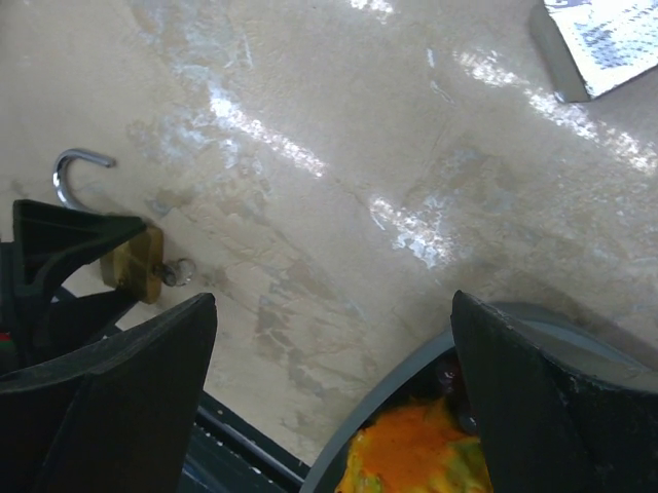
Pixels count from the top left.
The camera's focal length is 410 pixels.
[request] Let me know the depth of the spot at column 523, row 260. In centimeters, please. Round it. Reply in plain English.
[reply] 24 cm, roughly.
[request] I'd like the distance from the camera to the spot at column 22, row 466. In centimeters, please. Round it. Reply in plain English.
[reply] The depth is 6 cm.
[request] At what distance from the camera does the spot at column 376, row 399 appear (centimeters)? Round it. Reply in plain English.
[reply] Roughly 23 cm from the viewpoint.
